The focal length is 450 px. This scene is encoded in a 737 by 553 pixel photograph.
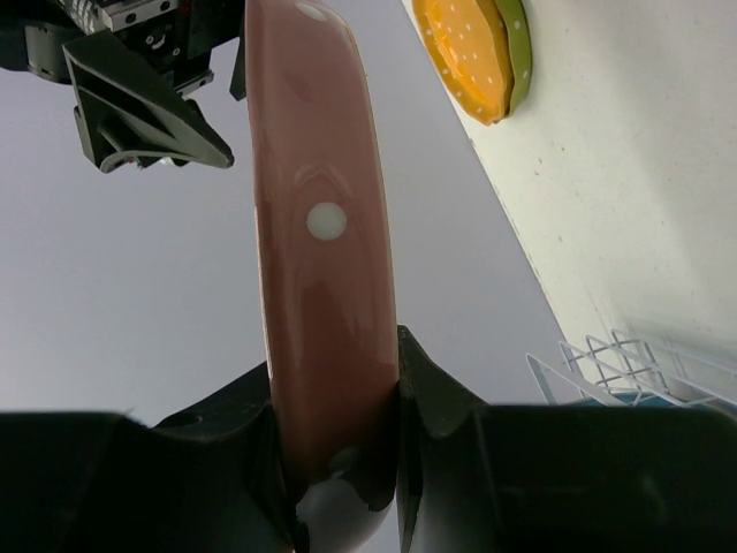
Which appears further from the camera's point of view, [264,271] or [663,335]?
[663,335]

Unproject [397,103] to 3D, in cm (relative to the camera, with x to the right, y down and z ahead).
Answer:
(4.2, -28.7, 71.8)

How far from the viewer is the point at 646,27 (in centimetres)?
28.1

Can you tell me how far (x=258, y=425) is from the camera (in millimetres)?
71

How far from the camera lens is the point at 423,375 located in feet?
0.320

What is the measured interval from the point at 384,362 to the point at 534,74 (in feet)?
1.435

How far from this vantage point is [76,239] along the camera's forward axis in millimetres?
679

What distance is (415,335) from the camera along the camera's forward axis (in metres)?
0.729

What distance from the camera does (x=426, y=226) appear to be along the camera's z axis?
2.372 ft

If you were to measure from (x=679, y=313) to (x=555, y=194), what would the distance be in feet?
0.621

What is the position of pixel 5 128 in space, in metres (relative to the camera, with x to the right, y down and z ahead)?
(-0.547, -0.230, 0.664)

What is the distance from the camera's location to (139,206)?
677mm

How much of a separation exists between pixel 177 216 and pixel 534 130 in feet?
1.687

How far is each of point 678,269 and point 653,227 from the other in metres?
0.039

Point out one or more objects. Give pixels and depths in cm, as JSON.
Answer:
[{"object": "yellow-green plate", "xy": [521, 59], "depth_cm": 41.5}]

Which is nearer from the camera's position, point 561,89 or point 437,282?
point 561,89

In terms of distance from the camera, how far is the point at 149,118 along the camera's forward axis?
0.210 m
